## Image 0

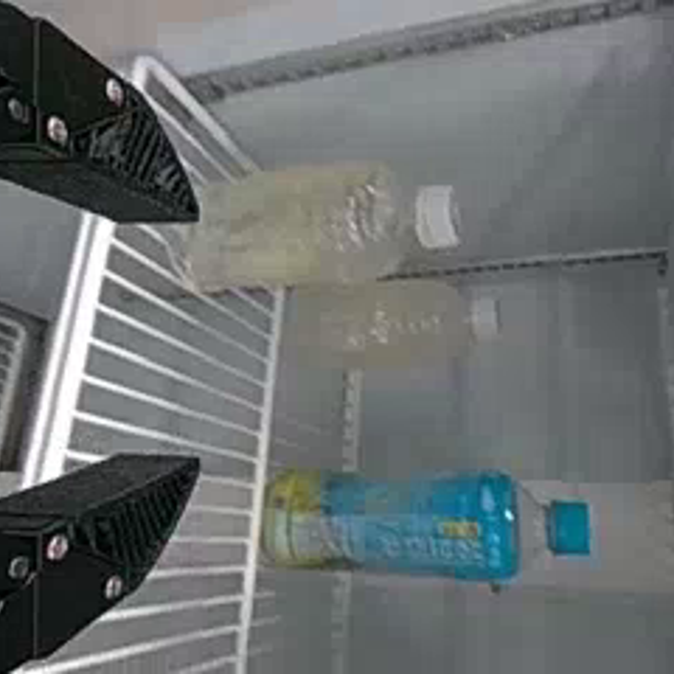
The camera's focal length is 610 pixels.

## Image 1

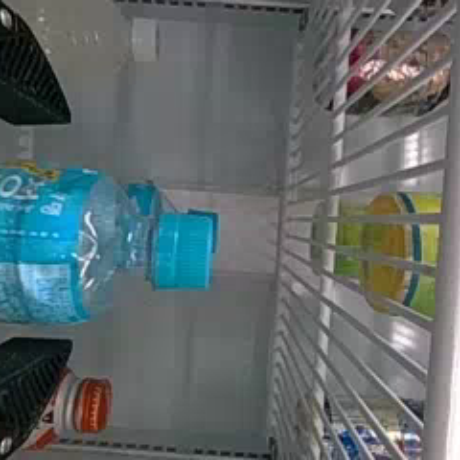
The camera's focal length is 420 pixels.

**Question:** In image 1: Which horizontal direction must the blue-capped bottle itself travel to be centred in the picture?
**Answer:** right

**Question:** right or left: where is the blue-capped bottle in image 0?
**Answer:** right

